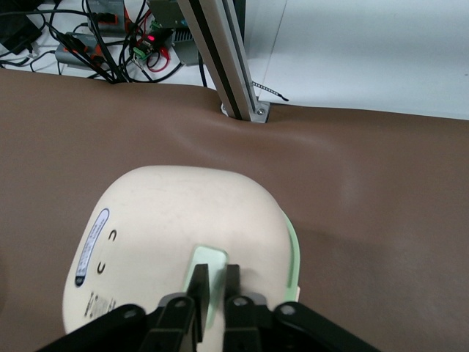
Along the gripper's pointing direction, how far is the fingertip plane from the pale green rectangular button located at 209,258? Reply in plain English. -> The forward distance from the fingertips along the approach axis to the pale green rectangular button located at 209,258 is 1.6 cm.
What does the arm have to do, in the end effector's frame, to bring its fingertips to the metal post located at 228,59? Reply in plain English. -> The TCP reaches the metal post located at 228,59 after a tool-frame translation of 0.2 cm left, 16.5 cm up and 19.2 cm forward.
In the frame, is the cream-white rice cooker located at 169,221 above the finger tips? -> Yes.
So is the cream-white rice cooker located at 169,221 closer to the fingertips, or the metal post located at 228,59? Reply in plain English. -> Of the cream-white rice cooker located at 169,221 and the metal post located at 228,59, the manipulator's fingertips sit nearer to the cream-white rice cooker.
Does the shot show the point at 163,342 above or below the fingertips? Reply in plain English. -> In the shot, the point at 163,342 is below the fingertips.
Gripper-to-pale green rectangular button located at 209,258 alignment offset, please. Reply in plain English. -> To line the gripper up with the pale green rectangular button located at 209,258, it should move 0.8 cm left and 0.2 cm up.
